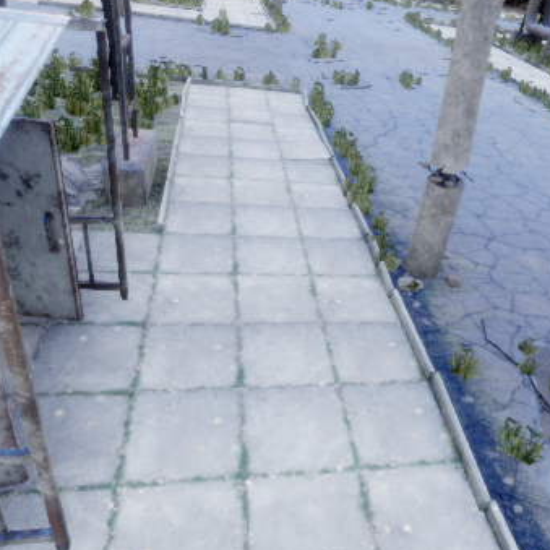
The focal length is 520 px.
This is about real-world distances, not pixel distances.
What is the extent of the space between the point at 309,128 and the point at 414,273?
6.02 m

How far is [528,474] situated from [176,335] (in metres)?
3.84

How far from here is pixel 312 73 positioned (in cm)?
1649

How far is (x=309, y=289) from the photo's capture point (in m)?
6.78

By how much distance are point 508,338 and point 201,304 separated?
12.4 ft

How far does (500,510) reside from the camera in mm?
4329

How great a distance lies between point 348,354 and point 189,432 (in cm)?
194

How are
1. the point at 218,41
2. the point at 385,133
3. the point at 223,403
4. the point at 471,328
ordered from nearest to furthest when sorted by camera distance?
1. the point at 223,403
2. the point at 471,328
3. the point at 385,133
4. the point at 218,41

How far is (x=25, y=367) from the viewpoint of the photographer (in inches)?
116

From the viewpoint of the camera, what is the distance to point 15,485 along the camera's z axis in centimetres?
436

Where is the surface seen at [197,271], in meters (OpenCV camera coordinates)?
(-0.97, -0.06, 6.93)

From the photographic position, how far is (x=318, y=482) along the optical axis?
4.48 metres

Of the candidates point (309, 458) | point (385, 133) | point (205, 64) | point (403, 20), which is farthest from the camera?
point (403, 20)

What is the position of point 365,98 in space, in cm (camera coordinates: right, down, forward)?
(271, -518, 1479)

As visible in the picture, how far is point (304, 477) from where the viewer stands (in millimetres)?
4515

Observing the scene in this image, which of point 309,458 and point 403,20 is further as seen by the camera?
point 403,20

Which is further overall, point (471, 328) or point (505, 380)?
point (471, 328)

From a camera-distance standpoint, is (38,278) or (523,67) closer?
(38,278)

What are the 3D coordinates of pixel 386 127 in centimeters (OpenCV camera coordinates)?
(287, -374, 1274)

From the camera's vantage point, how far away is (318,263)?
7312mm

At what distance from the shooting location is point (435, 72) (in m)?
18.7

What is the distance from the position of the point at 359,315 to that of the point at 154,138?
16.4ft

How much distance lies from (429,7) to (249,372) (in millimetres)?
40380
